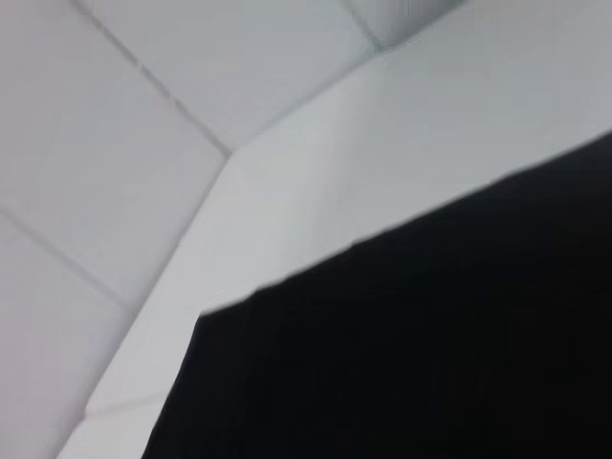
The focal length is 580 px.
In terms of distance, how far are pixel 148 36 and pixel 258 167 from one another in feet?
0.984

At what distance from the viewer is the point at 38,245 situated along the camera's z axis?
0.862m

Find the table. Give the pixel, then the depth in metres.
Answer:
[288, 191], 0.841 metres

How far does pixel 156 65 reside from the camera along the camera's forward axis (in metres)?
1.069

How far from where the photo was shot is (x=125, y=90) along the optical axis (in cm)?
105.0

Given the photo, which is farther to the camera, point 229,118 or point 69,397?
point 229,118

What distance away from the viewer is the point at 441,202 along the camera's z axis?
0.534 metres

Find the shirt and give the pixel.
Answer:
(430, 335)

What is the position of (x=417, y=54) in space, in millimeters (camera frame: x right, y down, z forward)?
(151, -251, 830)

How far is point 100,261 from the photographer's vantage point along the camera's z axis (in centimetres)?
92.9

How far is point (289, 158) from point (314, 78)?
16.9cm

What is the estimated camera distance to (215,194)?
110.3cm

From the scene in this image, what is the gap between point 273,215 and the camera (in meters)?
0.818

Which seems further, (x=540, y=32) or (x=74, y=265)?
(x=74, y=265)

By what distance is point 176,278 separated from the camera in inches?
36.80

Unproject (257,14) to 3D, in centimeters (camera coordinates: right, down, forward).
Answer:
(-8.7, -35.0, 94.5)

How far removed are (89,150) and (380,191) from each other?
0.558m

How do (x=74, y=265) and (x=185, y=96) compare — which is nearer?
(x=74, y=265)

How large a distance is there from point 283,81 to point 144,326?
0.479 metres
